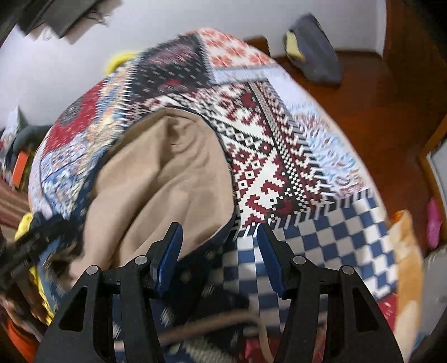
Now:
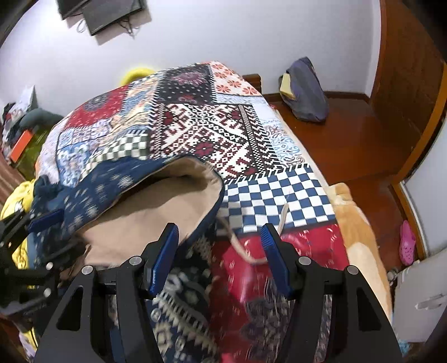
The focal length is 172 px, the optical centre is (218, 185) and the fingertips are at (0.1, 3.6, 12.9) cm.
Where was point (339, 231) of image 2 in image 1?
[395, 301]
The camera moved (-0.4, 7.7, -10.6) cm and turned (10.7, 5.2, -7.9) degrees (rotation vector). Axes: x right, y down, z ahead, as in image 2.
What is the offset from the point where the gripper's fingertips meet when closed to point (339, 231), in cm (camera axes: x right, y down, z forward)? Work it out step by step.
Same point in image 1: (395, 301)
Lens distortion: too large to triangulate
Estimated depth ≈ 15.3 cm
Right of the camera ≈ 13.5 cm
Down from the camera ≈ 5.1 cm
From the fingertips = (right, down, depth) − fingertips = (13.5, 5.1, 15.3) − (0.1, 3.6, 12.9) = (13.4, 1.5, 2.4) cm
Between the fingers? no
